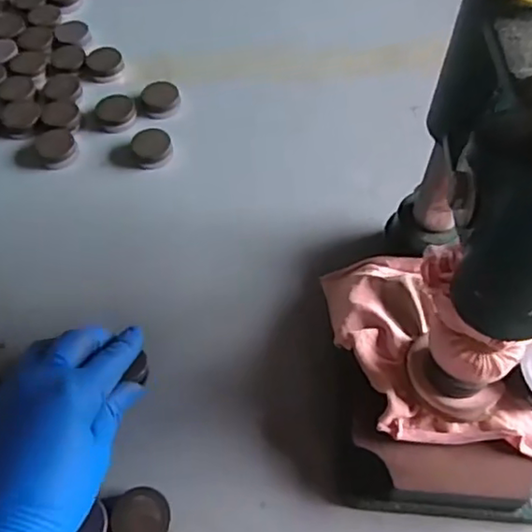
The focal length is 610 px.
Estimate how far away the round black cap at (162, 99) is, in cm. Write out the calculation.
Opposite edges: (138, 100), (180, 100)
Physical span ≈ 3.7 cm
Span in the image = 180 − 138 = 42 px
Depth = focal length × physical span ÷ span in the image = 610 × 3.7 ÷ 42 = 53.7 cm
